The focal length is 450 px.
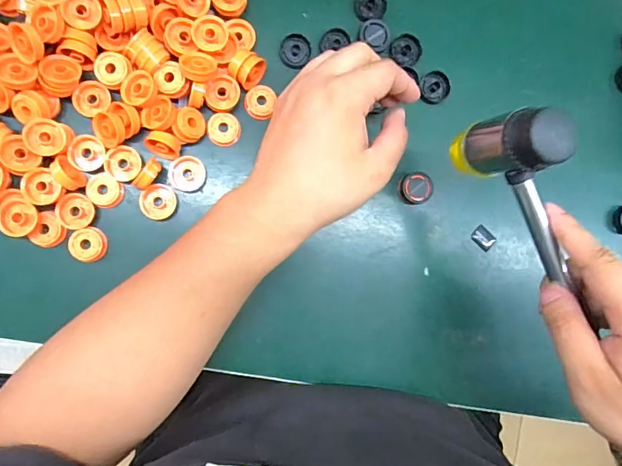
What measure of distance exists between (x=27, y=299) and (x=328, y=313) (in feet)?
0.74

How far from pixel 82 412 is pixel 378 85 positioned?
0.26 m

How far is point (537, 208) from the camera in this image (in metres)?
0.27

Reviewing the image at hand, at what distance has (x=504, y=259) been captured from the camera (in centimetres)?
37.7

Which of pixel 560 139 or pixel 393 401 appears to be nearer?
pixel 560 139

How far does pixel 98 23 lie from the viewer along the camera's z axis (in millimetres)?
321

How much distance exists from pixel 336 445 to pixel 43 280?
241 millimetres

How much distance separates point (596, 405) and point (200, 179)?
0.29 m

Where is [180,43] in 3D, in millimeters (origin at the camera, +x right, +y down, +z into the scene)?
(-95, -138, 328)

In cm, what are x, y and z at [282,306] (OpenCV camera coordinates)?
(-2.2, 5.8, 35.7)

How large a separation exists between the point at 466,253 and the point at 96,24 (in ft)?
1.09

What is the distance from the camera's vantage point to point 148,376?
27.3 centimetres

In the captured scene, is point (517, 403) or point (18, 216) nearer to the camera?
point (18, 216)

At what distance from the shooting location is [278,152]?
10.66 inches

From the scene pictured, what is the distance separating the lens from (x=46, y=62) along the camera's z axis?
0.31 metres

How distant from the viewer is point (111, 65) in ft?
1.05

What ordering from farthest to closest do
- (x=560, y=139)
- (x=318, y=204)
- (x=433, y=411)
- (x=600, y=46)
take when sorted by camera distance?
(x=600, y=46), (x=433, y=411), (x=318, y=204), (x=560, y=139)

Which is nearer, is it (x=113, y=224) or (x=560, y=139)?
(x=560, y=139)

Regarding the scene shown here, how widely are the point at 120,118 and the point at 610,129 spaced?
1.344 feet

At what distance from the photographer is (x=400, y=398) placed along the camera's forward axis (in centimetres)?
36.7

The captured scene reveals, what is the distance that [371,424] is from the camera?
33.1 centimetres

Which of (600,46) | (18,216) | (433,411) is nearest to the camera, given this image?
(18,216)

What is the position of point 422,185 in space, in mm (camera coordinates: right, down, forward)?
(89, -38, 361)
